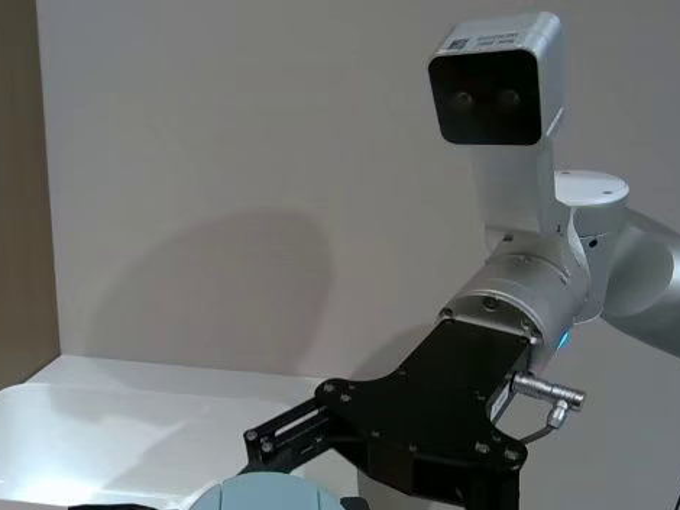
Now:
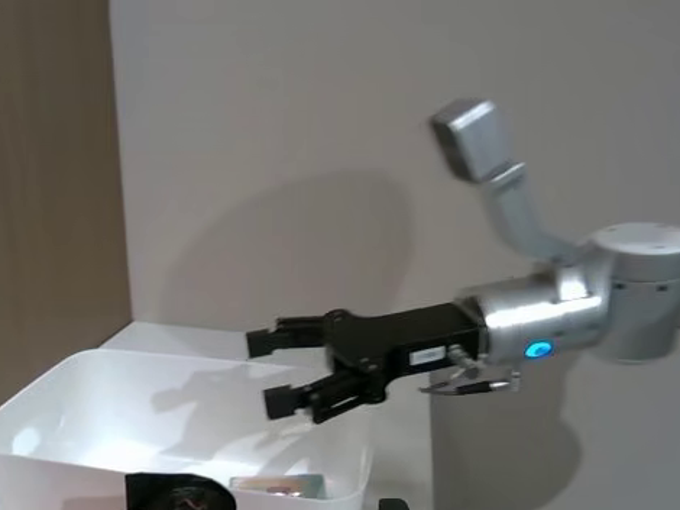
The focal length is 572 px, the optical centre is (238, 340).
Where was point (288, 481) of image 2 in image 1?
hidden
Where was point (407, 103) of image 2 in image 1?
[327, 148]
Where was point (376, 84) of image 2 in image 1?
[298, 129]
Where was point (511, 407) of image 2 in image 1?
hidden
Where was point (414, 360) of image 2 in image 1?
moved
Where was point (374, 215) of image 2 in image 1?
[298, 250]
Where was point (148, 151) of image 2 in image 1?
[77, 185]
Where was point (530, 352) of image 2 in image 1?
moved
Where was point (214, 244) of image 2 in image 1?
[144, 277]
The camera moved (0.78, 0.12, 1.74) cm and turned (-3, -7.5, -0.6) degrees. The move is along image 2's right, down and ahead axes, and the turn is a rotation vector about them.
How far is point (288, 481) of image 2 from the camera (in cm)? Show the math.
Same point in image 1: hidden, so can't triangulate
Depth ≈ 49.4 cm
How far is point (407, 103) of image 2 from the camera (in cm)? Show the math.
Same point in image 1: (327, 148)
Lens distortion: small
Without the rotation = (327, 148) rotated by (3, 7.5, 0.6) degrees = (411, 109)
Parallax in y = 109 - 103 = 6 px, too small to triangulate
Depth ≈ 77.6 cm
